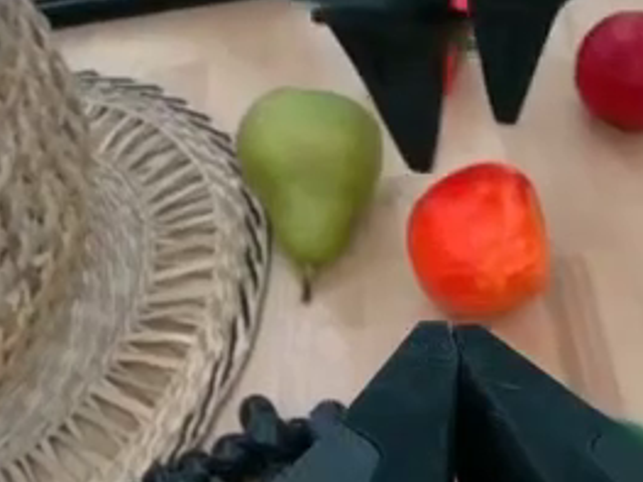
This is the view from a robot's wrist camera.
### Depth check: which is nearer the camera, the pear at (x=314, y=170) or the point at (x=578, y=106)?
pear at (x=314, y=170)

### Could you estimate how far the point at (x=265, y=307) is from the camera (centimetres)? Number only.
43.0

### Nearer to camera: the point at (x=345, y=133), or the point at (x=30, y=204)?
point at (x=30, y=204)

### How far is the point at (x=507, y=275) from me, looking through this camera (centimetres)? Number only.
35.7

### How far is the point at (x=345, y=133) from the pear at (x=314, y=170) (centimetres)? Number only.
2.6

